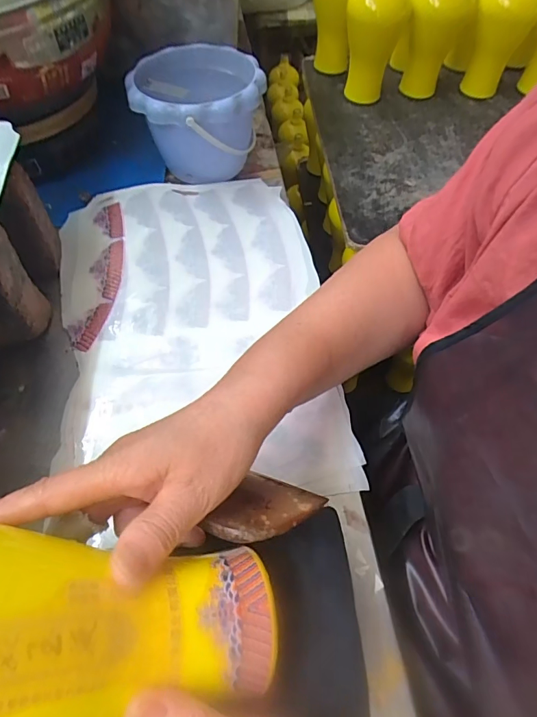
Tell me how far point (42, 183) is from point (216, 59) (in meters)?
0.268

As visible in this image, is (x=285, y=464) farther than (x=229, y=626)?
Yes

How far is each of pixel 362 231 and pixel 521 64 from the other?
0.617 metres

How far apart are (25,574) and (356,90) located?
3.395ft

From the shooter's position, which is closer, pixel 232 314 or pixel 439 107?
pixel 232 314

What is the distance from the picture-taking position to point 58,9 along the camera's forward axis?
44.0 centimetres

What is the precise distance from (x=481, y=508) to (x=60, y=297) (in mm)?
430

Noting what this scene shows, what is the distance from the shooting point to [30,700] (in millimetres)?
154

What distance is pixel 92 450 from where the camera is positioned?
1.182 ft

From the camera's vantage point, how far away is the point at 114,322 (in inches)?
17.40

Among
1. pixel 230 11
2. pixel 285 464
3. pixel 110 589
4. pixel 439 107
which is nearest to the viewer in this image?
pixel 110 589

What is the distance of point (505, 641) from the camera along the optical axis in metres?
0.196

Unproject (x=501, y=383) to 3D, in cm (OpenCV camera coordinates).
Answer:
(11.4, 1.2, 21.2)

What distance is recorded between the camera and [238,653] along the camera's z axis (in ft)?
0.655

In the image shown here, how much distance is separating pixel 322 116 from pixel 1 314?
0.692m

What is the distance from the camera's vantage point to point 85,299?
0.458 m

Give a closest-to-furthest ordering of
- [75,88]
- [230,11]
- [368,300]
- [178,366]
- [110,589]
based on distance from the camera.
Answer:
1. [110,589]
2. [368,300]
3. [178,366]
4. [75,88]
5. [230,11]

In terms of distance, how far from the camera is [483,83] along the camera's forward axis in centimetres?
90.3

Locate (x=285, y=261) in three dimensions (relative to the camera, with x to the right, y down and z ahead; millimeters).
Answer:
(20, -111, 495)

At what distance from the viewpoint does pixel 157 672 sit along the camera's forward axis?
0.607ft

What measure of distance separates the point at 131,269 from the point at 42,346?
124 mm

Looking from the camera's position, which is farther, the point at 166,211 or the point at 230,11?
the point at 230,11

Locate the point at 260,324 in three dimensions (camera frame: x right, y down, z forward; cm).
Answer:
(-0.8, -3.4, 43.6)
